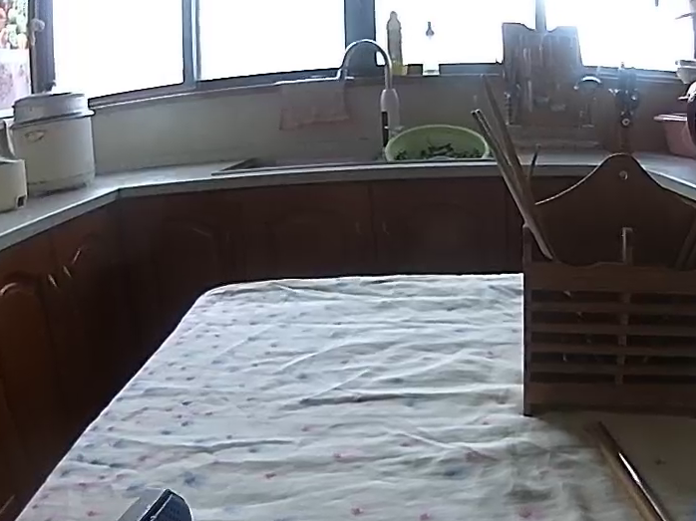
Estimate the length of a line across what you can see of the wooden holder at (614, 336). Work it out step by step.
True size ≈ 19.2 cm
Opposite edges: (623, 409), (627, 155)
Size in pixels = sqrt((627 - 623)^2 + (409 - 155)^2) = 254 px
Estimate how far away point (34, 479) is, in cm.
109.1
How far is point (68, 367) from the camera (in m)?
1.28
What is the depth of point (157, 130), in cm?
203.6
